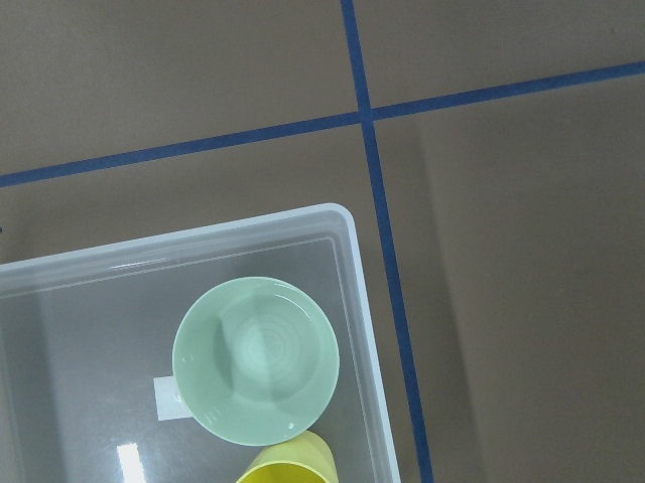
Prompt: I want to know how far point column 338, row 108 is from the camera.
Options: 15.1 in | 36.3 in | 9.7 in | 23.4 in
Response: 15.1 in

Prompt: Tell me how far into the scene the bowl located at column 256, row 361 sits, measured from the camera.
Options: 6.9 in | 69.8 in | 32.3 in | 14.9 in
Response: 14.9 in

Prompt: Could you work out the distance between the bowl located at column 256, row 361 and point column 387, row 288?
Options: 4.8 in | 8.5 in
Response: 4.8 in

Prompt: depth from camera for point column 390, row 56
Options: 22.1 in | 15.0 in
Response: 15.0 in

